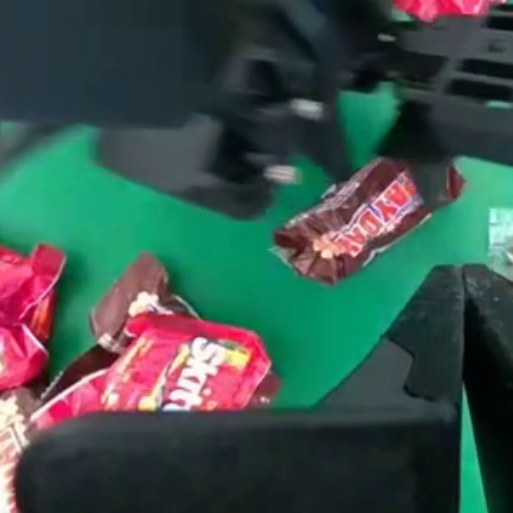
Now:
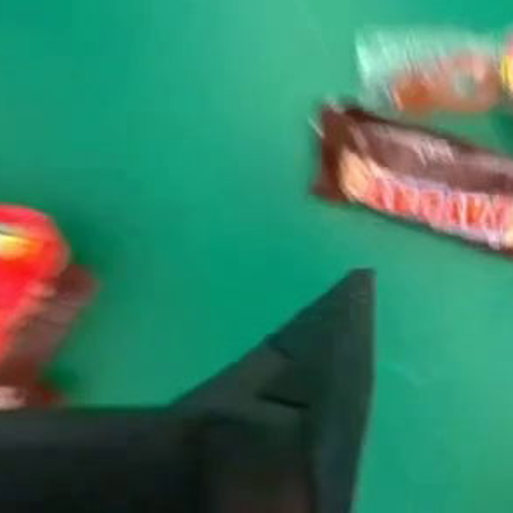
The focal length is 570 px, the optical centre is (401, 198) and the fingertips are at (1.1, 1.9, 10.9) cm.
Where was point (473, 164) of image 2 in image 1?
out of view
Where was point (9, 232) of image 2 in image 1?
[234, 343]
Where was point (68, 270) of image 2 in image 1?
[265, 374]
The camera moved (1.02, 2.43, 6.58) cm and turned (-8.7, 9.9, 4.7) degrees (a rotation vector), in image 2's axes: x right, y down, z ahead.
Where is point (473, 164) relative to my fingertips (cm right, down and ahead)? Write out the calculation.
Match in image 1: out of view, so can't triangulate
Estimated depth: about 21.6 cm
Right of the camera = (x - centre x) * depth / focal length = (473 - 401) * 21.6 / 570 = 2.7 cm
Down from the camera = (y - centre y) * depth / focal length = (164 - 198) * 21.6 / 570 = -1.3 cm
Offset = (right, down, depth) - fingertips = (2.7, -1.3, 21.6) - (1.1, 1.9, 10.9) = (1.6, -3.2, 10.7) cm
Between the fingers? no
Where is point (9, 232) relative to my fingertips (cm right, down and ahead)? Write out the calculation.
Match in image 1: (234, 343)
Lens distortion: small
Corrected for the turn = (234, 343) rotated by (8.7, -9.9, -4.7) degrees = (137, 278)
Disparity in x = 137 - 9 = 128 px
Pixels from centre = 137 - 401 = -264 px
Depth = (focal length * move right - pixels from centre * move ahead) / disparity = (570 * 1.02 - (-264) * 6.58) / 128 = (581.4 - (-1737.12)) / 128 = 2318.52 / 128 = 18.1 cm
Right of the camera: about -12.6 cm
Down from the camera: about 1.1 cm
Offset = (right, down, depth) - fingertips = (-12.6, 1.1, 18.1) - (1.1, 1.9, 10.9) = (-13.7, -0.8, 7.2) cm
Between the fingers? no
